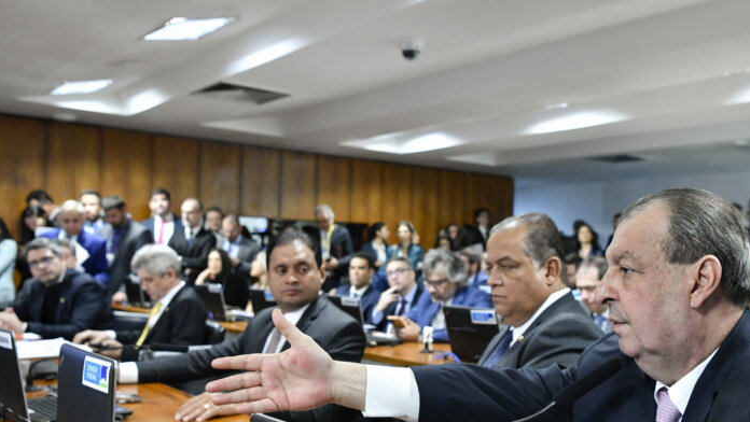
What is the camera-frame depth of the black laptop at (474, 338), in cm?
373.2
